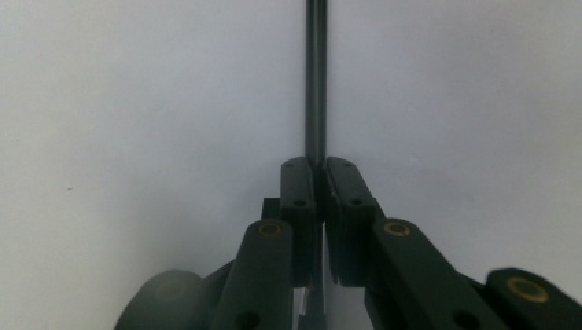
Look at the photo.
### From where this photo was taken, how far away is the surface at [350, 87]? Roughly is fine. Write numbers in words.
one hundred nine millimetres

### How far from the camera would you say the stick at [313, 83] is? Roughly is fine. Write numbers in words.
one hundred six millimetres

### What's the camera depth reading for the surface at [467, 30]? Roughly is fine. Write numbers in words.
one hundred eight millimetres

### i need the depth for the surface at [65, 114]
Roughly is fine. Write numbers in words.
one hundred twelve millimetres

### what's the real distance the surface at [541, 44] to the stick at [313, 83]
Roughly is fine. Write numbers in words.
eighty-four millimetres

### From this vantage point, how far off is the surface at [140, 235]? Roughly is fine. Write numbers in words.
one hundred twelve millimetres

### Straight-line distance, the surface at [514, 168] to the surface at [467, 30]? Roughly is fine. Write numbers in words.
fifty-three millimetres

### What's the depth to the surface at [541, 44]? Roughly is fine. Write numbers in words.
one hundred seven millimetres

